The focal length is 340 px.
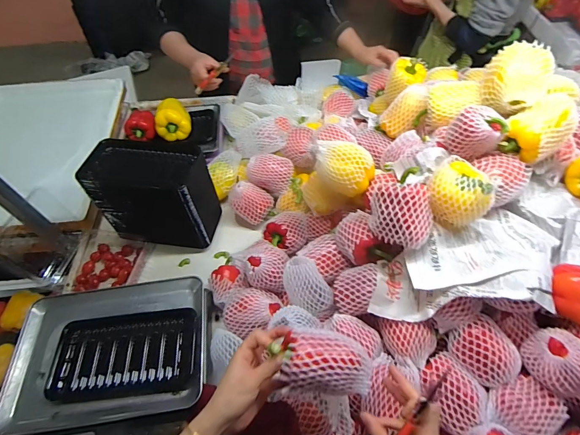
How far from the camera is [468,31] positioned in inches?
45.74

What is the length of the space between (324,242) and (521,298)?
1.121ft

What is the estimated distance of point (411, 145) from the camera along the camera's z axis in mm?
730

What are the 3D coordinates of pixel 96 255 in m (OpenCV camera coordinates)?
(-0.478, 0.094, 0.845)

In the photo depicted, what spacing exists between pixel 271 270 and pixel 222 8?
79.9 cm

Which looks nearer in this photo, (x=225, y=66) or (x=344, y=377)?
(x=344, y=377)

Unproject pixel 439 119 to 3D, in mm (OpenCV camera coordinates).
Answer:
(308, -201, 701)

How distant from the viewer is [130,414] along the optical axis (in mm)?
561

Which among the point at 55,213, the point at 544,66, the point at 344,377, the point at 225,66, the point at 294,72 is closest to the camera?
the point at 344,377

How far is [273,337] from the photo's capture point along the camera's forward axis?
1.620 ft

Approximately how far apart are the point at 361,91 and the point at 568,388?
928mm

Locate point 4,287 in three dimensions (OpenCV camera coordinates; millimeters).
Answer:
(-721, 178, 865)

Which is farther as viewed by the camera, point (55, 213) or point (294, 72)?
point (294, 72)

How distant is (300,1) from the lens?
111.1 centimetres

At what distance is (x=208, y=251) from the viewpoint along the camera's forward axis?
0.873 meters

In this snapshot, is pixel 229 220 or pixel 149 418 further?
pixel 229 220

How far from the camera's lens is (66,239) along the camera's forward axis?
2.640 ft

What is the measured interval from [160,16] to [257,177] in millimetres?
609

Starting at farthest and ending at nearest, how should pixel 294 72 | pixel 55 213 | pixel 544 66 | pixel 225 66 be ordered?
1. pixel 294 72
2. pixel 225 66
3. pixel 55 213
4. pixel 544 66

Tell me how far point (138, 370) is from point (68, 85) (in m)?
1.011

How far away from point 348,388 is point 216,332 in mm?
294

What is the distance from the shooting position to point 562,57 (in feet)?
4.228

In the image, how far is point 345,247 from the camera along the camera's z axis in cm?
65.6
